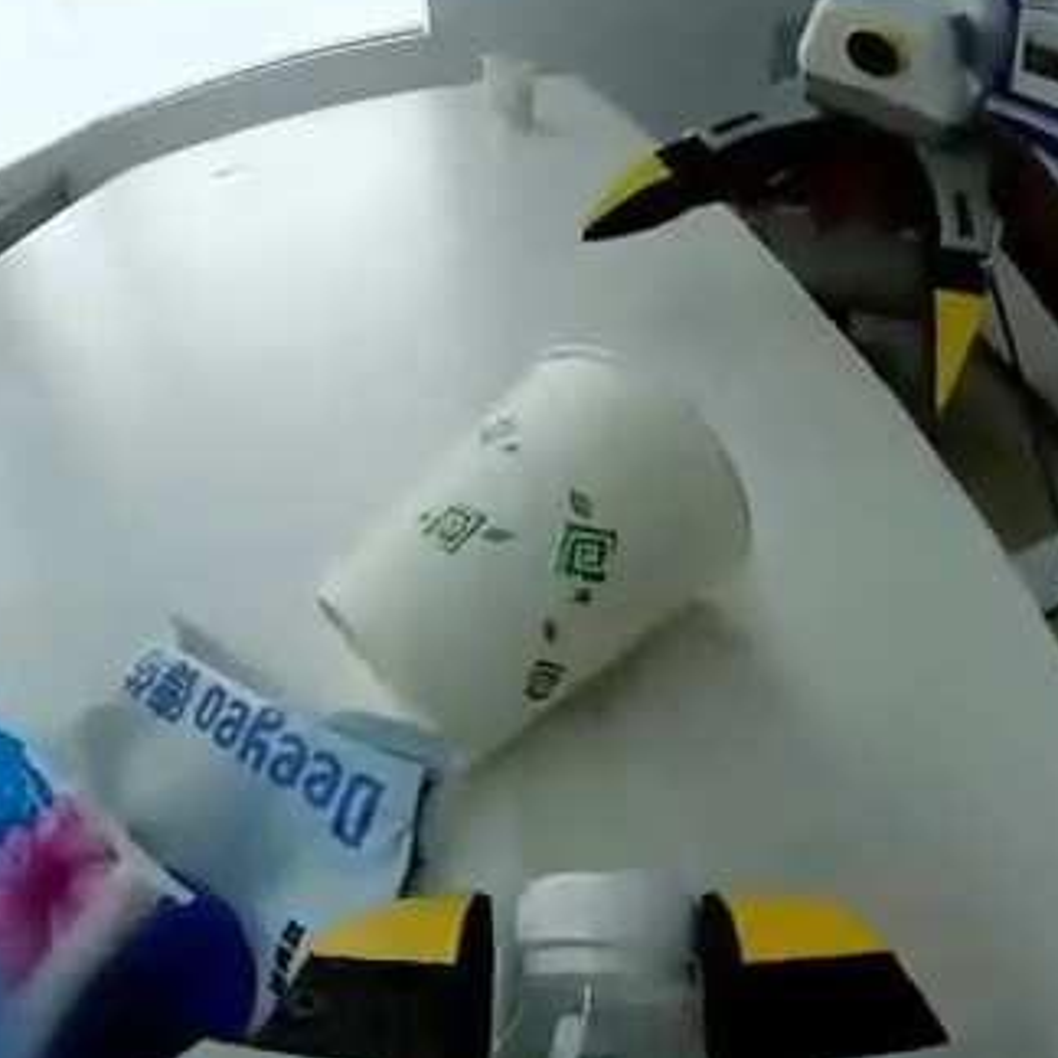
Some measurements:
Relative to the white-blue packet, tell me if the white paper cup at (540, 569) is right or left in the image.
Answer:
right
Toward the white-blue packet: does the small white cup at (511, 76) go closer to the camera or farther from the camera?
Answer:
closer
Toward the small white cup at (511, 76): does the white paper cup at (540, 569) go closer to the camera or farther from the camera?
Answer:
farther
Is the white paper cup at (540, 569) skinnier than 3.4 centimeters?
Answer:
no
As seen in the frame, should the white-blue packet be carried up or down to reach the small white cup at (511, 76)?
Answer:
up
